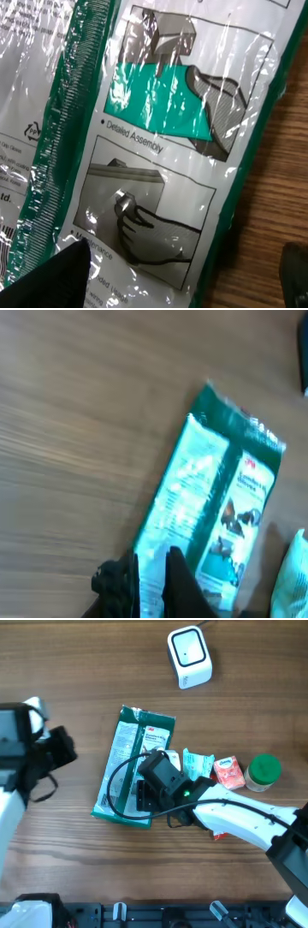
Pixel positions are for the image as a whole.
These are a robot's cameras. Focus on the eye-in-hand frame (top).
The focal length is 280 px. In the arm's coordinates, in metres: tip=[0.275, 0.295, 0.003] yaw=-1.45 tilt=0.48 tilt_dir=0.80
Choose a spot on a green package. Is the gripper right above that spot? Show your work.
Green package: at (162, 95)
Spot straight below the gripper: (184, 255)
Offset right in the image ≈ -0.008 m
Offset up in the image ≈ 0.053 m
Image right, in the arm's axes = (cos(yaw), sin(yaw)) = (cos(-1.45), sin(-1.45)) = (0.121, -0.993)
Image up, in the arm's axes = (-sin(yaw), cos(yaw)) = (0.993, 0.121)
Move = offset right · image right + offset up · image up = -0.008 · (0.121, -0.993) + 0.053 · (0.993, 0.121) = (0.052, 0.014) m
Goal = tip + move = (0.275, 0.295) + (0.052, 0.014) = (0.327, 0.309) m
Length of the move = √(0.052² + 0.014²) = 0.054 m
Lined up (within 0.02 m)? 0.054 ≥ 0.02, so no
